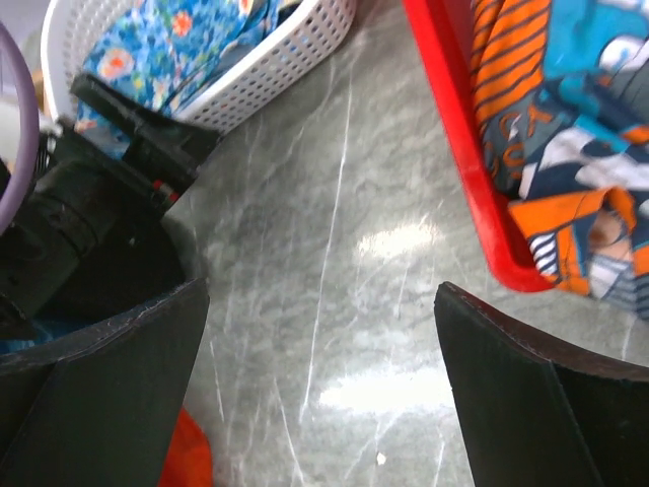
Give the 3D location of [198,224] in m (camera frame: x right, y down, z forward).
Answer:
(-0.149, -0.018, 0.440)

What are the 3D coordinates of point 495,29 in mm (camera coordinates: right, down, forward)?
(111, -144, 268)

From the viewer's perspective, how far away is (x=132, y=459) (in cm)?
9.6

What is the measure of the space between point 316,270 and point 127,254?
0.200 meters

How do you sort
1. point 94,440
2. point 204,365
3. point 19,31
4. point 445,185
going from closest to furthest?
point 94,440
point 445,185
point 204,365
point 19,31

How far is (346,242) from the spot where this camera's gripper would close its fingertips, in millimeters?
206

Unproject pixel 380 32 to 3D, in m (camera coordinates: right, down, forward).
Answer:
(0.042, -0.181, 0.344)

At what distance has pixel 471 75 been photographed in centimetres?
28.0

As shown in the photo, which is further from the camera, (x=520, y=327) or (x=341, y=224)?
(x=341, y=224)

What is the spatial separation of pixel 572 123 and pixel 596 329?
0.481 feet

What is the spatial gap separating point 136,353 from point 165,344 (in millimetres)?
17

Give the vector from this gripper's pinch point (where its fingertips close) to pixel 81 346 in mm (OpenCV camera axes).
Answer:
(-48, 4, -65)

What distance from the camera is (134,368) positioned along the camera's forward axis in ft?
0.318

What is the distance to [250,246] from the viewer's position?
1.328 ft

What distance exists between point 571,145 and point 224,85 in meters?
0.258

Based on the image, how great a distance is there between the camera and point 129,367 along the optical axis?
0.094m

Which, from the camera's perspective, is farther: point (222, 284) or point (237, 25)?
point (222, 284)

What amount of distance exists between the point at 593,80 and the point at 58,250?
320 mm

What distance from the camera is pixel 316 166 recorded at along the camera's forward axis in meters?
0.371

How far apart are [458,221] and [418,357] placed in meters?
0.114

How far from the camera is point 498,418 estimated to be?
0.091 m

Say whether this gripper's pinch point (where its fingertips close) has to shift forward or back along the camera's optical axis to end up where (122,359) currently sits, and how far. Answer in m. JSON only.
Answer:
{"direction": "back", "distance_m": 0.058}

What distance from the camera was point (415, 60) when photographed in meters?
0.329

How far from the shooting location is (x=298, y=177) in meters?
0.380

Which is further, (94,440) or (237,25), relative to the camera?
(237,25)

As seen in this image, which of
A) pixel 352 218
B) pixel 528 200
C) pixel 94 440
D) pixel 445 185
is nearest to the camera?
pixel 94 440

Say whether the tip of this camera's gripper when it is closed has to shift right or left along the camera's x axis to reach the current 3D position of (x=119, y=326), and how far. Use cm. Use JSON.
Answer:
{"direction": "left", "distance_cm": 4.7}
